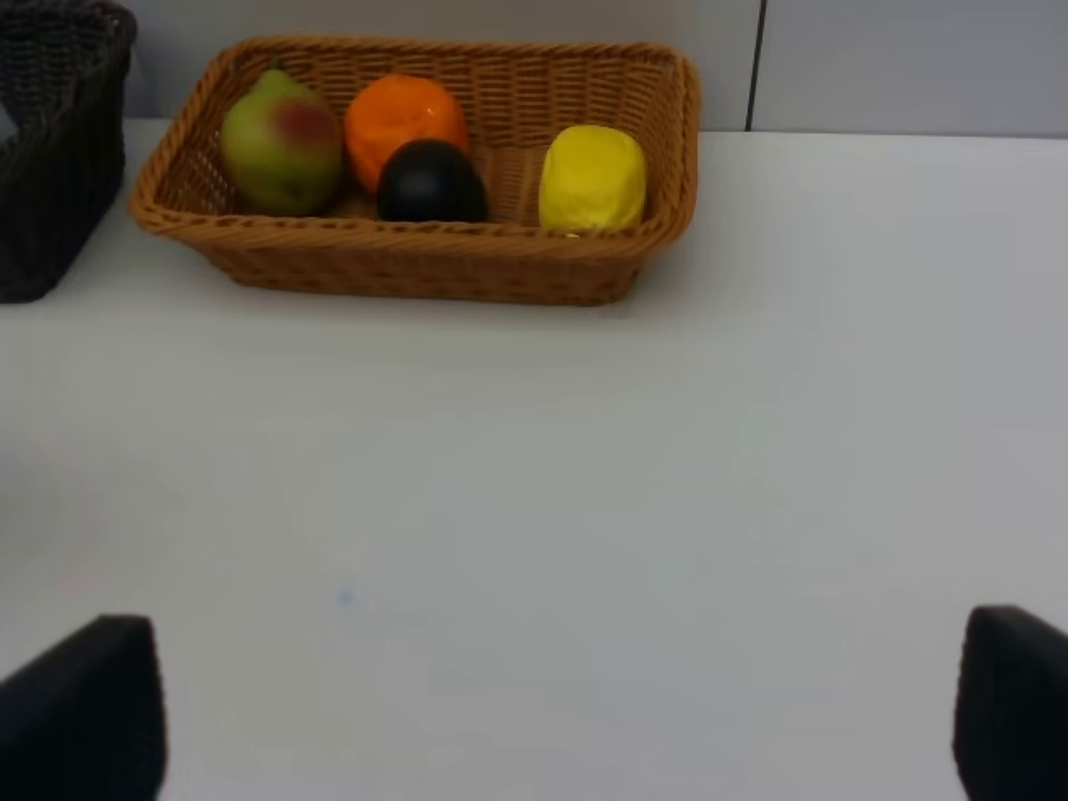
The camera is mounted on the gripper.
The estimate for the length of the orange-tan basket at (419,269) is 29 cm.
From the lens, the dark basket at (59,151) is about 54 cm away.
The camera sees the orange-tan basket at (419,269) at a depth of 52 cm.
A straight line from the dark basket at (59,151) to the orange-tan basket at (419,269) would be 20 cm long.
